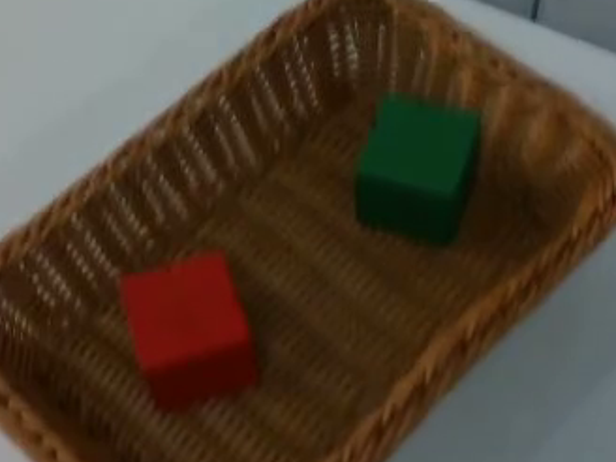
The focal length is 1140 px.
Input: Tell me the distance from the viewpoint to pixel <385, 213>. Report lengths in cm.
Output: 55.3 centimeters
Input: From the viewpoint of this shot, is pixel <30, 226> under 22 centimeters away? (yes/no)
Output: no
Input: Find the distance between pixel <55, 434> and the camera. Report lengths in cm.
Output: 46.9 centimeters
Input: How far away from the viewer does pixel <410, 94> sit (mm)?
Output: 601 millimeters
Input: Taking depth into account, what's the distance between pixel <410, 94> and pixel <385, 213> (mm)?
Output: 81 millimeters
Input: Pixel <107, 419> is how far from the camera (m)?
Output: 0.526 meters
